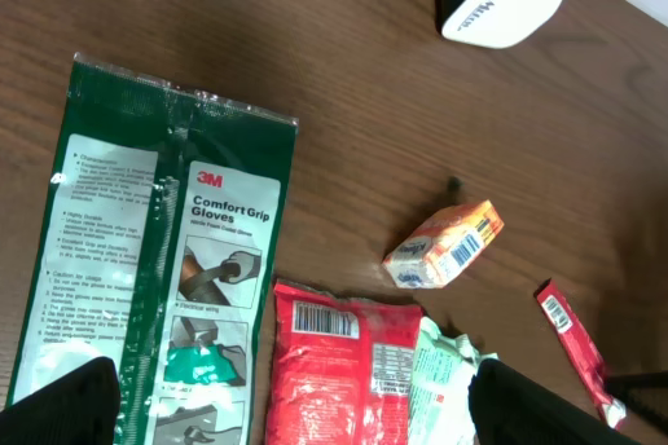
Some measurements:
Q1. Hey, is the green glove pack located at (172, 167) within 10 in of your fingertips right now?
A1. yes

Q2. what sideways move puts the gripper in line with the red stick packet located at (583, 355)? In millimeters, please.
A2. My estimate is 265 mm to the right.

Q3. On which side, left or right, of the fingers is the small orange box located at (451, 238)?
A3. Right, no doubt.

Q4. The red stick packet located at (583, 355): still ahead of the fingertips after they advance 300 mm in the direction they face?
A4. no

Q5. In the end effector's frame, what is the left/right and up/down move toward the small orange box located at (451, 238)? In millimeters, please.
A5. It's 107 mm to the right and 54 mm down in the gripper's frame.

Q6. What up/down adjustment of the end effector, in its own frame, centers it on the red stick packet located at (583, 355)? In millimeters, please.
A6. It's 193 mm down in the gripper's frame.

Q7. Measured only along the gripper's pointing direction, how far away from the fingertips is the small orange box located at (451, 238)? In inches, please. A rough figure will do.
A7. About 7 in along the axis.

